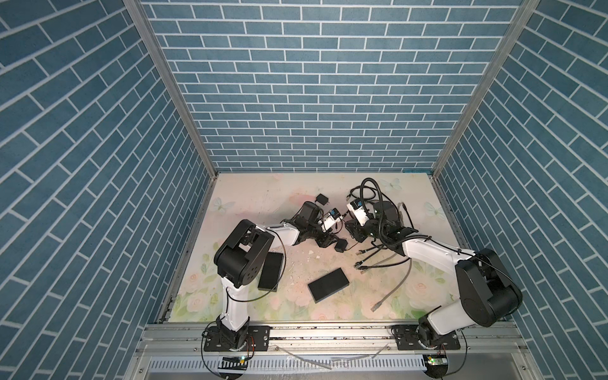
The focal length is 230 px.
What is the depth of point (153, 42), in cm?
78.3
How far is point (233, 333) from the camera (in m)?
0.626
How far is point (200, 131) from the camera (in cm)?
107.8
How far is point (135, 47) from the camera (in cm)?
74.1
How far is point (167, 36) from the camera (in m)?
0.793
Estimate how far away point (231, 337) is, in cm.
63.7
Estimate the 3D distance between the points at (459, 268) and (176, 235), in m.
0.984
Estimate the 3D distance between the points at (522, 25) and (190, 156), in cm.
133.4
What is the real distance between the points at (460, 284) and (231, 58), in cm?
97.7
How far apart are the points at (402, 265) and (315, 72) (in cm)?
81.3
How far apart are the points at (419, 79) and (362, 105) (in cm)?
23.1
